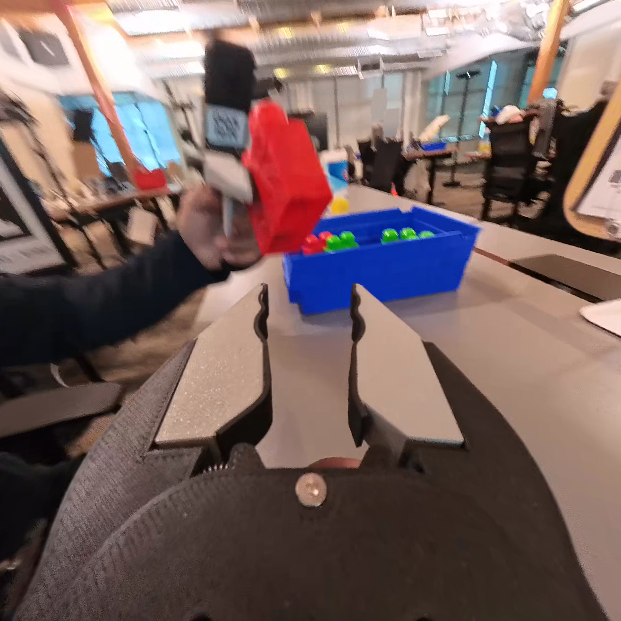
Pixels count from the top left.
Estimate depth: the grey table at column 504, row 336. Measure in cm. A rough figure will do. 33 centimetres
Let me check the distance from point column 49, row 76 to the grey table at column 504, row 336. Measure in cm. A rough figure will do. 683 centimetres
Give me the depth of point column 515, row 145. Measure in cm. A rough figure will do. 227 centimetres
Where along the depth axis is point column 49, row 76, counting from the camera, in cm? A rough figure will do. 408 centimetres
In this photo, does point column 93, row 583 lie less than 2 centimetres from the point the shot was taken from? No
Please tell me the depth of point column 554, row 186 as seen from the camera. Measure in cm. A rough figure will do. 159 centimetres
